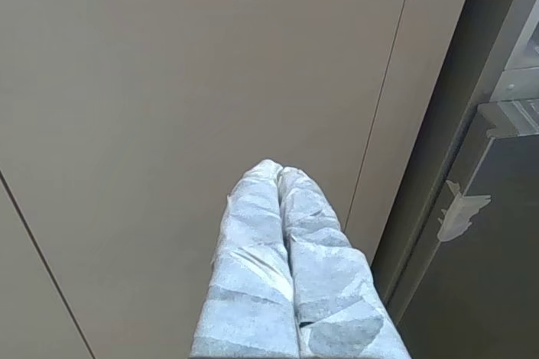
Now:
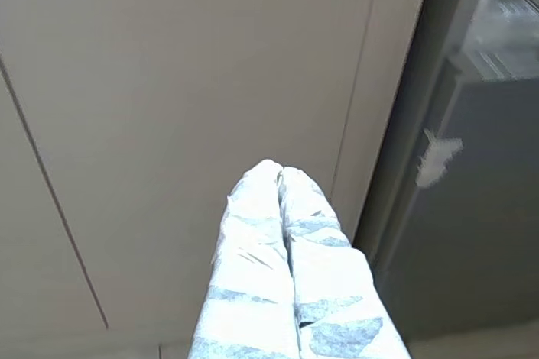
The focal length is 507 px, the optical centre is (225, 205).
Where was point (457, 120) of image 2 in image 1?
[486, 173]
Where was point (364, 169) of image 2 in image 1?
[378, 216]
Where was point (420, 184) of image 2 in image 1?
[441, 238]
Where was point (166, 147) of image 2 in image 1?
[162, 200]
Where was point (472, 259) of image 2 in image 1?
[492, 306]
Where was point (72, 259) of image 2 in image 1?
[61, 310]
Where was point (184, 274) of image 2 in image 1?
[183, 321]
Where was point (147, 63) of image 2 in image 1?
[140, 116]
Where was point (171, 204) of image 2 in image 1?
[168, 255]
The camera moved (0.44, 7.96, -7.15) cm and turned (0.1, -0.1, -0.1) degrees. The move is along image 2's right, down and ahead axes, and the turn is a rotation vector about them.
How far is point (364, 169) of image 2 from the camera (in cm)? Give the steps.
In image 1: (378, 216)
Lens distortion: small
With the camera's turn undone = (378, 216) rotated by (-0.1, 0.1, 0.1) degrees = (379, 217)
Disparity in y = 217 - 169 = 48 px
Pixels from centre = 217 - 205 = 12 px
Depth = (focal length * move down - pixels from centre * move ahead) / disparity = (507 * 7.96 - 12 * (-7.15)) / 48 = (4035.72 - (-85.8)) / 48 = 4121.52 / 48 = 85.9 cm
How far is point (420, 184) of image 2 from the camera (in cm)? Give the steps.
In image 1: (441, 238)
Lens distortion: small
With the camera's turn undone = (441, 238) rotated by (-0.1, 0.1, 0.1) degrees = (442, 239)
Disparity in y = 239 - 184 = 55 px
Pixels from centre = 239 - 205 = 34 px
Depth = (focal length * move down - pixels from centre * move ahead) / disparity = (507 * 7.96 - 34 * (-7.15)) / 55 = (4035.72 - (-243.1)) / 55 = 4278.82 / 55 = 77.8 cm
